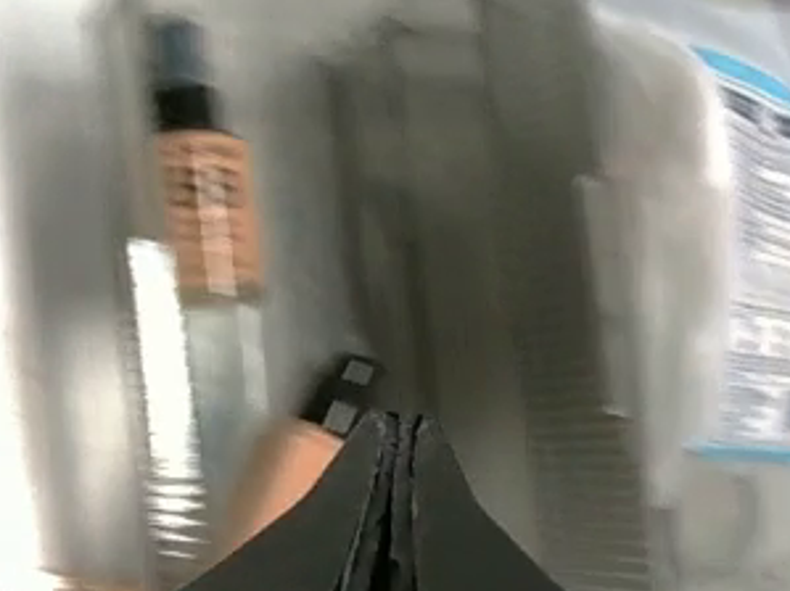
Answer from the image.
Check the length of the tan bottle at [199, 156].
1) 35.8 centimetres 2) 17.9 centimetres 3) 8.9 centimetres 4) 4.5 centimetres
3
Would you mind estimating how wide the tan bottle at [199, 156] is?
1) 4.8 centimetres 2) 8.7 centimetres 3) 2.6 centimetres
3
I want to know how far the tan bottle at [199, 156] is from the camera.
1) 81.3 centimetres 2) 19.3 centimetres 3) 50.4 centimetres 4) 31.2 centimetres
4
